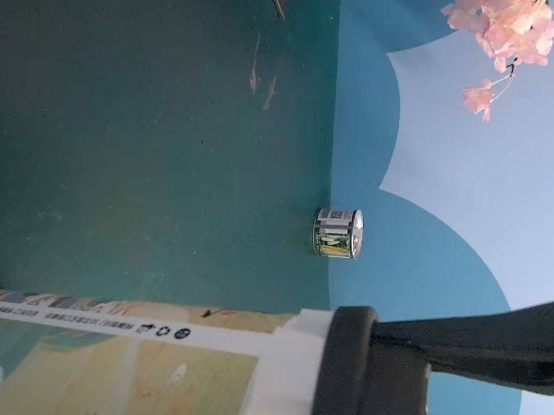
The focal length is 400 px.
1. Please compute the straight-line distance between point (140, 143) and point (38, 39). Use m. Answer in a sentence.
That's roughly 0.080 meters.
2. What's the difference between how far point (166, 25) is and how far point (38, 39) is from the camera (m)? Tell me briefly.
Looks like 0.084 meters.
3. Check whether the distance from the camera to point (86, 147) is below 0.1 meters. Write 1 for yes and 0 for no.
0
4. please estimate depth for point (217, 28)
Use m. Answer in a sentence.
It's roughly 0.331 meters from the lens.
